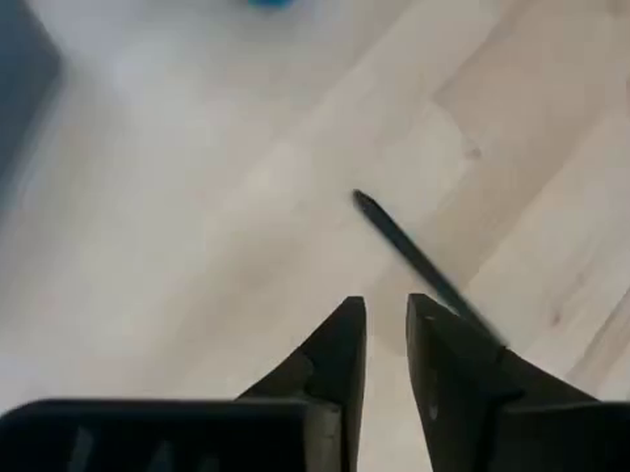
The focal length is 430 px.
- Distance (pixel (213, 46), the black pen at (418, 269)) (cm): 17.9
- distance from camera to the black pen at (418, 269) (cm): 25.9
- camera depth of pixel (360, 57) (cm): 26.1
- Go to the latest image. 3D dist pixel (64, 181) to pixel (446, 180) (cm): 22.1
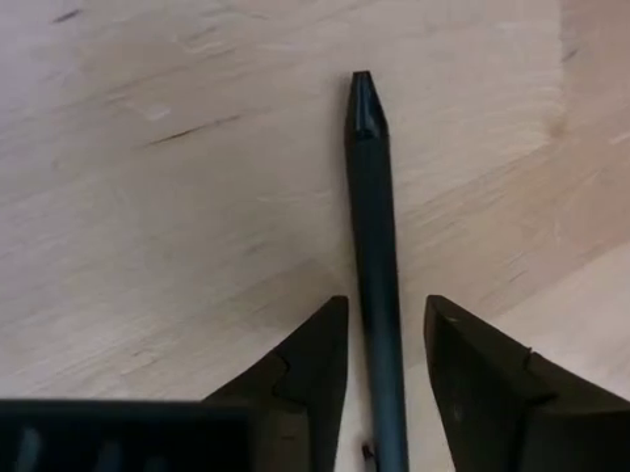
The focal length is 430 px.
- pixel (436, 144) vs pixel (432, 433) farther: pixel (432, 433)
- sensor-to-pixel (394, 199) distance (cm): 7.8
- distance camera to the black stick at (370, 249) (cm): 7.6
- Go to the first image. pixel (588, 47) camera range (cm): 28.6
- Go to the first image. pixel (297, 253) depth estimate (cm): 25.1
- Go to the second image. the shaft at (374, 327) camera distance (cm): 8.3
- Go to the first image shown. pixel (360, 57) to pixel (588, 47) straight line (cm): 16.6
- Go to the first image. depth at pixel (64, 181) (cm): 23.5
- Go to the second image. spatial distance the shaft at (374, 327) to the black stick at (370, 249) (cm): 1.7
